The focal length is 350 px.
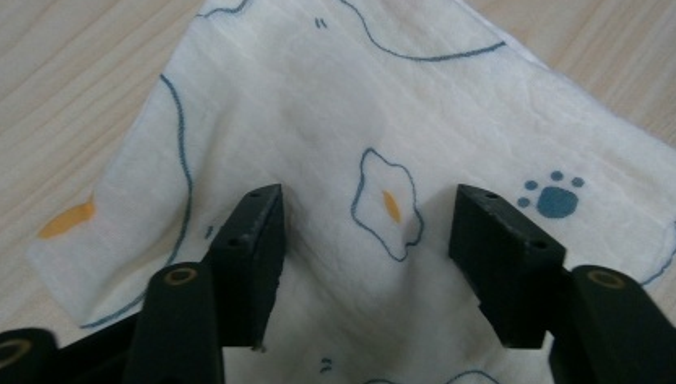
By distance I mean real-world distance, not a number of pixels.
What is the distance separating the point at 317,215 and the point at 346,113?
0.095ft

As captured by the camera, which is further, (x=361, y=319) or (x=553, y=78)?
(x=553, y=78)

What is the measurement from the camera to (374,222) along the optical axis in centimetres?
9.0

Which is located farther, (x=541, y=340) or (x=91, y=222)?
(x=91, y=222)

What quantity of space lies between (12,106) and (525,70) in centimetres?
17.3

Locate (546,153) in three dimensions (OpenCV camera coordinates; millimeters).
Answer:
(64, -12, 107)

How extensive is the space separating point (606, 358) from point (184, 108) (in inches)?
4.15

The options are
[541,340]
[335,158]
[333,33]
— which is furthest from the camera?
[333,33]

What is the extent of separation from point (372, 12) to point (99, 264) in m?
0.114

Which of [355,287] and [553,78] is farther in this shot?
[553,78]

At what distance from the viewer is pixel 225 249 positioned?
66 mm

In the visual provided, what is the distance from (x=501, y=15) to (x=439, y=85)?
0.046 metres

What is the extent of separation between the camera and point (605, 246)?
0.320ft

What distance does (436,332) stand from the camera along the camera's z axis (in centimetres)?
8.8

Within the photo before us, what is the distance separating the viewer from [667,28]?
12.8cm

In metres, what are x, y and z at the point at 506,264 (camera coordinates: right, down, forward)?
(0.034, 0.014, 0.070)

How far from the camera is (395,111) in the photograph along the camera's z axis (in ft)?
0.361

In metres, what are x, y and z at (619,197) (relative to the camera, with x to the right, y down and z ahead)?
(0.085, 0.002, 0.105)

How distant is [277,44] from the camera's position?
0.379ft

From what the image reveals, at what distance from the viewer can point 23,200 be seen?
11.6 centimetres

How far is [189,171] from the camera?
97 millimetres

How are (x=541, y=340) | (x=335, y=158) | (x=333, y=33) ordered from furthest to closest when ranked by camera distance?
(x=333, y=33), (x=335, y=158), (x=541, y=340)

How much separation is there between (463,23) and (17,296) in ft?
0.550
